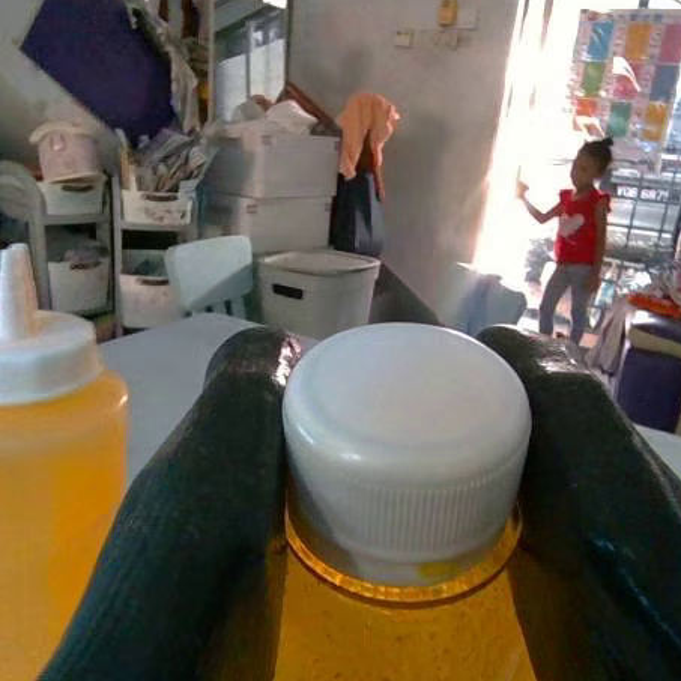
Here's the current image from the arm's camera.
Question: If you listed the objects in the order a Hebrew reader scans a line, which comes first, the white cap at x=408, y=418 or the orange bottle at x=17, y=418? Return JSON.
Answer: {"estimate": "the white cap"}

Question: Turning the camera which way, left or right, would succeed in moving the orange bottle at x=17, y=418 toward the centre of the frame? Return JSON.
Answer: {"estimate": "left"}

